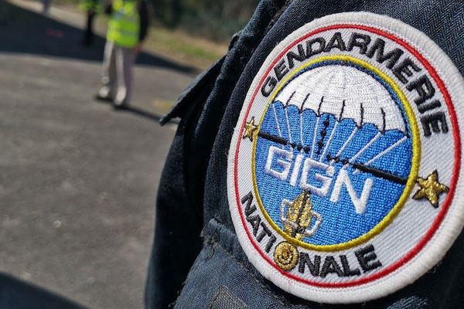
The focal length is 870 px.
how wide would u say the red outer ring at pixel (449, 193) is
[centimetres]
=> 7.9 centimetres
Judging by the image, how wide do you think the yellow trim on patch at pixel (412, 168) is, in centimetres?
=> 5.9 centimetres
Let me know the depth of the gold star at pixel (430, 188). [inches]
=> 10.5 inches
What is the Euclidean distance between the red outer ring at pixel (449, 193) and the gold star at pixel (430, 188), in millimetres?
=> 6 millimetres
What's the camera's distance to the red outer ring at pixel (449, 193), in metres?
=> 0.266 metres
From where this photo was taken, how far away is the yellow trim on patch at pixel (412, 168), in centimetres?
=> 27.0 centimetres
